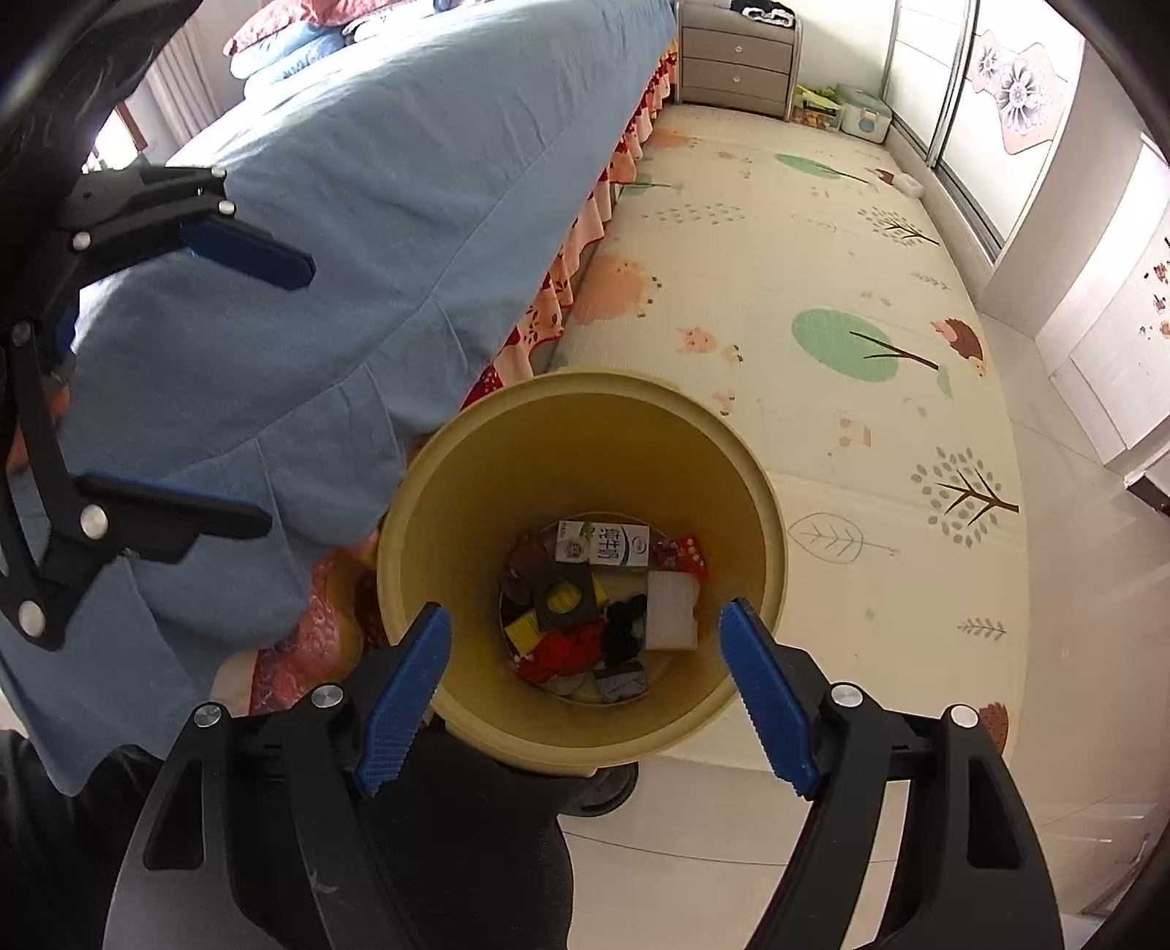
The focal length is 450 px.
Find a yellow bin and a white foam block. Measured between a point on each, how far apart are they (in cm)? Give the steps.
Yellow bin: at (562, 443), depth ≈ 42.0 cm
White foam block: at (672, 592), depth ≈ 46.5 cm
Gap across the image ≈ 19.0 cm
Depth gap = 46.5 - 42.0 = 4.5 cm
Total distance = √(gap across the image² + depth gap²) = √(19.0² + 4.5²) = 19.5 cm
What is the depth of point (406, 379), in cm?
29.7
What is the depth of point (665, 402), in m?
0.337
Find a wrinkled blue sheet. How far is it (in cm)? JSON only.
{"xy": [432, 163], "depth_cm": 25.7}
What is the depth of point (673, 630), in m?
0.450
